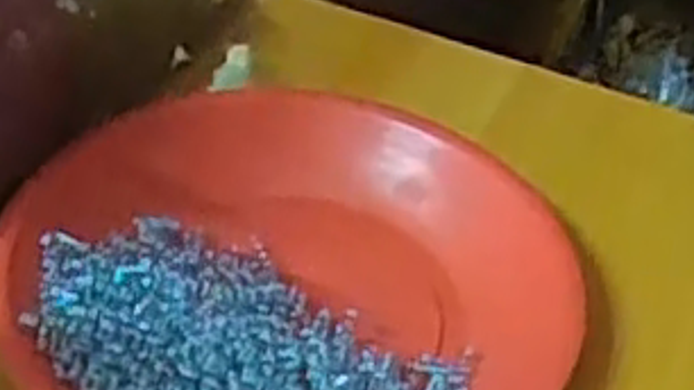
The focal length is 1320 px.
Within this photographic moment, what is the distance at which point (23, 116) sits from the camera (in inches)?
17.95

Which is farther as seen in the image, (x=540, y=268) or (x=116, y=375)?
(x=540, y=268)

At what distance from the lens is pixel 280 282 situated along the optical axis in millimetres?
456

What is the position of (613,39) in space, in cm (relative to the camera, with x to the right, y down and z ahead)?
(28.7, -16.7, 141.1)

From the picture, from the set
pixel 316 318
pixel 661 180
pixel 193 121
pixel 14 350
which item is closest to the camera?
pixel 14 350

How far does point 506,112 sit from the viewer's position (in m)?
0.59

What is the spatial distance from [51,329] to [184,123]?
0.371 feet

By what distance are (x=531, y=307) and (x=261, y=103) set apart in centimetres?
14.2

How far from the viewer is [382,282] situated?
1.562ft

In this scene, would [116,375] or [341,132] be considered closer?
[116,375]

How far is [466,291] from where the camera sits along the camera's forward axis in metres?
0.47

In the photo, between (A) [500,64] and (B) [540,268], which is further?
(A) [500,64]

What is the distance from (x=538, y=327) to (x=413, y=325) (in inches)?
1.83

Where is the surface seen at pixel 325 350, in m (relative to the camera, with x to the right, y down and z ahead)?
(-0.007, 0.051, 0.432)

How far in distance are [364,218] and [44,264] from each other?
0.13 metres

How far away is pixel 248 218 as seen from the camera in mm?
501

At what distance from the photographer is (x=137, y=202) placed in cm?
48.6

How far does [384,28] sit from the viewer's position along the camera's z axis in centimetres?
60.9

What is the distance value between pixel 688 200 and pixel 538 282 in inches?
5.73

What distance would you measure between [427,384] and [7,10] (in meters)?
0.19

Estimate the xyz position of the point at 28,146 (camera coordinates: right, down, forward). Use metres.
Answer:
(-0.110, -0.017, 0.461)

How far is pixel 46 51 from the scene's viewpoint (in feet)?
1.51

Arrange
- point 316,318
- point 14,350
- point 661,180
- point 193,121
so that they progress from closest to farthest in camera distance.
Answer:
point 14,350
point 316,318
point 193,121
point 661,180
